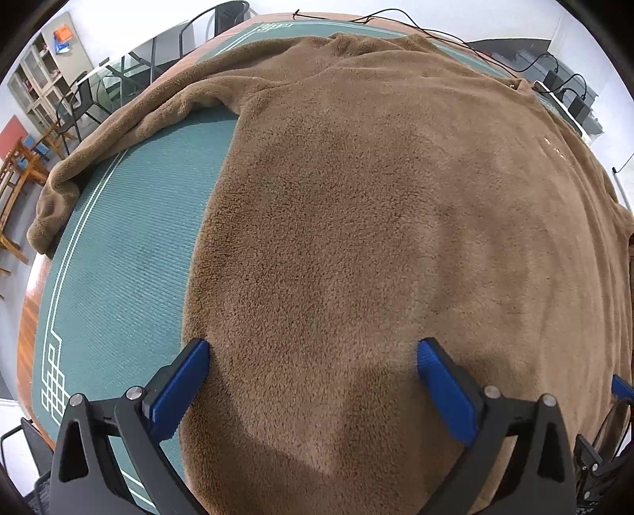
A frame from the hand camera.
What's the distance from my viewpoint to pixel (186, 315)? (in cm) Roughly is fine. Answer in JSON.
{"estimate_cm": 12}
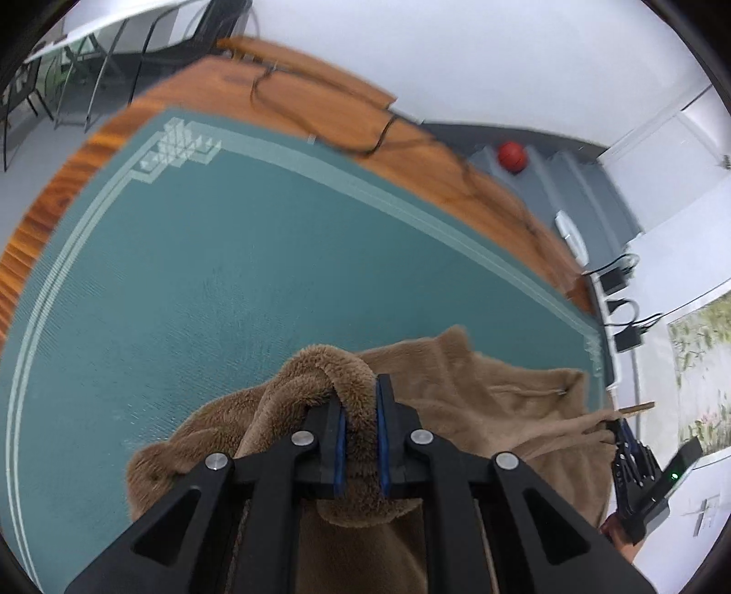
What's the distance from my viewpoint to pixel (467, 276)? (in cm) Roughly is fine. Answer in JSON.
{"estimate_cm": 27}
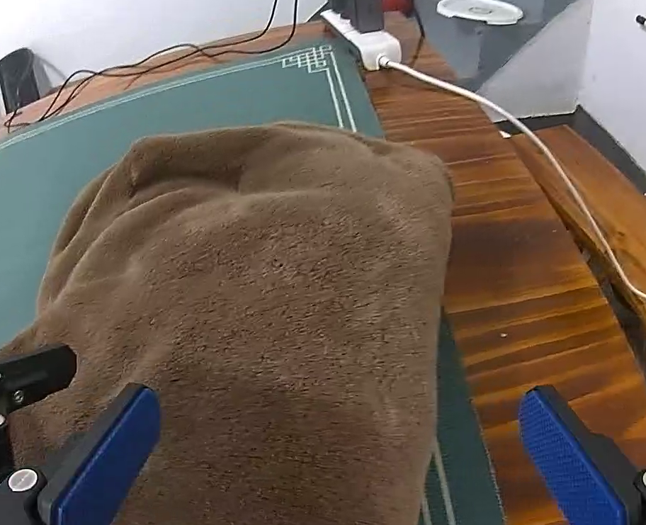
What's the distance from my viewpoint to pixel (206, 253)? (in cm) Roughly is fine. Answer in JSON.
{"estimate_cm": 22}
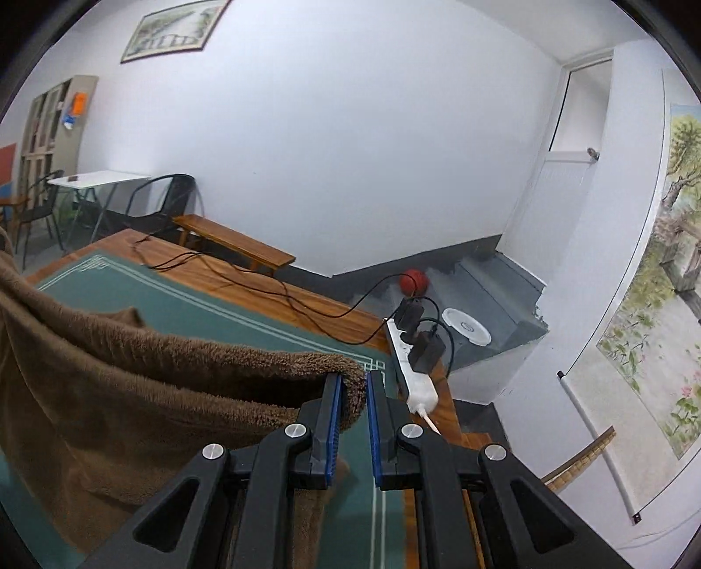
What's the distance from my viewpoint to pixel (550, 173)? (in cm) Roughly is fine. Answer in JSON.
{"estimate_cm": 136}
